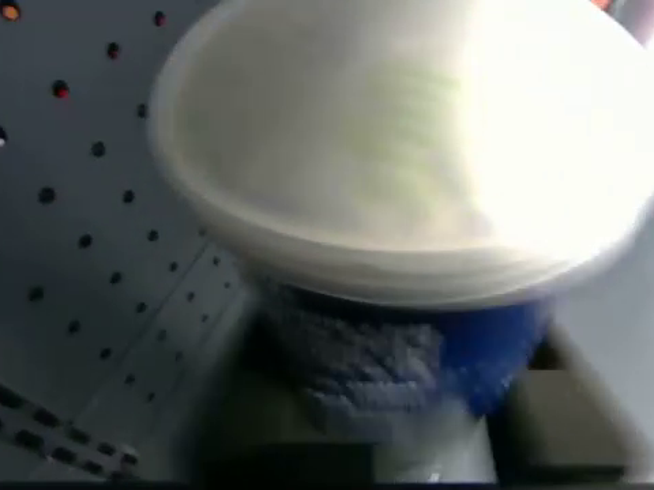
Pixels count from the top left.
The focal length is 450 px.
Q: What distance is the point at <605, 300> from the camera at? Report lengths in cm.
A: 24.7 cm.
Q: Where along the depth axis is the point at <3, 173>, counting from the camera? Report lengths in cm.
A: 14.4 cm.
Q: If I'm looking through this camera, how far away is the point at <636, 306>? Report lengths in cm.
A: 24.2 cm.
